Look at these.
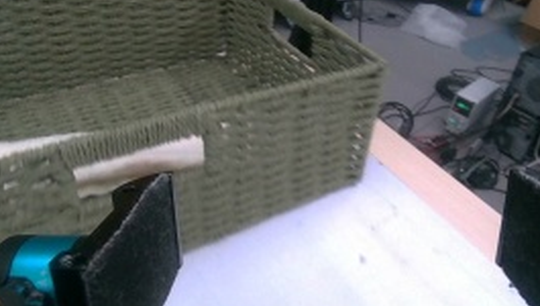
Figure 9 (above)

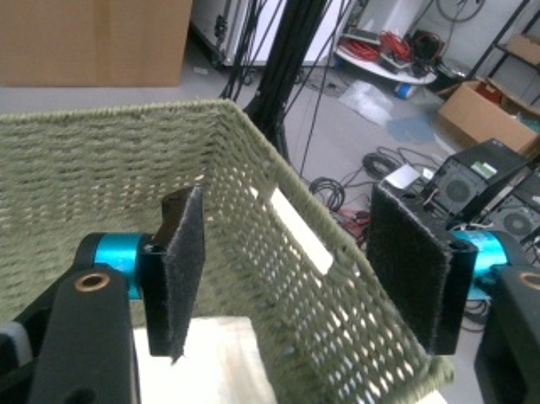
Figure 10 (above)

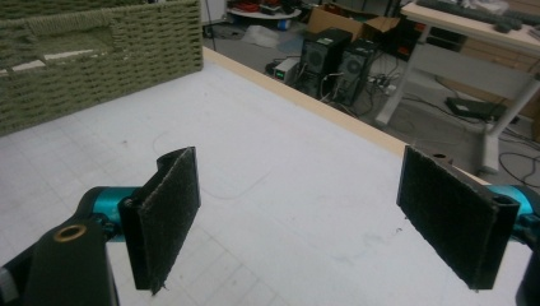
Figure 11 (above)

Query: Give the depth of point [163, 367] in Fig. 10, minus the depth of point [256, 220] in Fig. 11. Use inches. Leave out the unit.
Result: -1.7
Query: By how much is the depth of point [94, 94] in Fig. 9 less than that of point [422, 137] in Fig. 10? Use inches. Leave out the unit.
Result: 70.4
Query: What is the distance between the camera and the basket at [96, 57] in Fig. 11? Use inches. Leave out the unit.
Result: 14.4
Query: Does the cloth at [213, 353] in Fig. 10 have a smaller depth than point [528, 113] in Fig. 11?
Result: Yes.
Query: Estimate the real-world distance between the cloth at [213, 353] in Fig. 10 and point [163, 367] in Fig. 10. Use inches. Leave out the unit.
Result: 1.4
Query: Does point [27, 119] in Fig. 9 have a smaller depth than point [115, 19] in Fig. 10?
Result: Yes.
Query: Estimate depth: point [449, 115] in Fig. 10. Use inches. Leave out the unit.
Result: 89.4
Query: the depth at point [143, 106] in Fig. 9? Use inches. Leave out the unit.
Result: 18.6
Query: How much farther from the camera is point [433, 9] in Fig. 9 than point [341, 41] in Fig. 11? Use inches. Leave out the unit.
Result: 31.4
